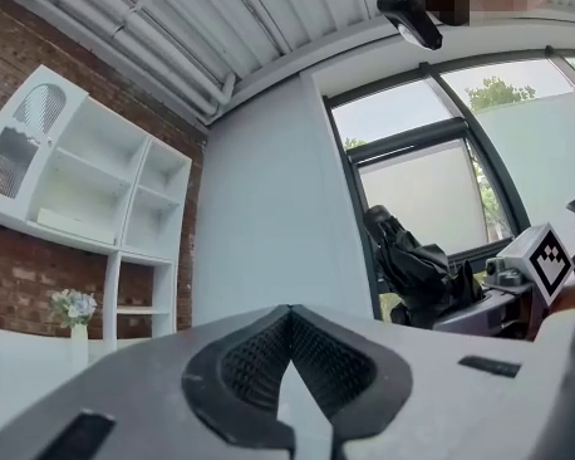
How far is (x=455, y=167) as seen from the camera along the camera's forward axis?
1005 millimetres

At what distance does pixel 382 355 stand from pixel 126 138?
1388mm

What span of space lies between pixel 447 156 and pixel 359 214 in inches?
31.11

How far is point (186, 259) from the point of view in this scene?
4.402ft

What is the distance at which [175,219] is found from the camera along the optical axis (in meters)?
1.012

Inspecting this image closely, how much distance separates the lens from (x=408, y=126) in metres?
1.197

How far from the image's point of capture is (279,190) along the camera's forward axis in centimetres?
115.4

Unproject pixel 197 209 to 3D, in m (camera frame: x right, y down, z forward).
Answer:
(-0.769, -0.170, 1.521)

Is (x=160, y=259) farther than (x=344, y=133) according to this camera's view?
No

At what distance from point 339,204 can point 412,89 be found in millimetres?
1398

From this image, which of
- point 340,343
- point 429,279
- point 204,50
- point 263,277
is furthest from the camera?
point 204,50

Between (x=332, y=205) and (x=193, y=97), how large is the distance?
1444 mm

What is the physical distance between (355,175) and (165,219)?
1.321 metres

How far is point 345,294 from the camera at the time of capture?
0.830 m

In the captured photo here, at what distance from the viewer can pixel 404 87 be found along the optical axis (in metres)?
1.262

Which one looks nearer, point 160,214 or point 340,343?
point 340,343

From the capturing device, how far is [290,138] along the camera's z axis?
1.225 m

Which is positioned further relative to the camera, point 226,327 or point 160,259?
point 160,259

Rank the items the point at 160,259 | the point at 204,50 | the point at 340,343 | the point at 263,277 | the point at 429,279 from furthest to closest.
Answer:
the point at 204,50 → the point at 263,277 → the point at 160,259 → the point at 429,279 → the point at 340,343

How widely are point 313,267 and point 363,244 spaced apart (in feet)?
1.261

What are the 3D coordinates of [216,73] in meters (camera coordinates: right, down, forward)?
(-0.711, -1.541, 1.451)

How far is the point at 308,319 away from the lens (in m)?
0.095

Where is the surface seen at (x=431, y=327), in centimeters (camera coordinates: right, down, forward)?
(16.2, 11.4, 17.5)
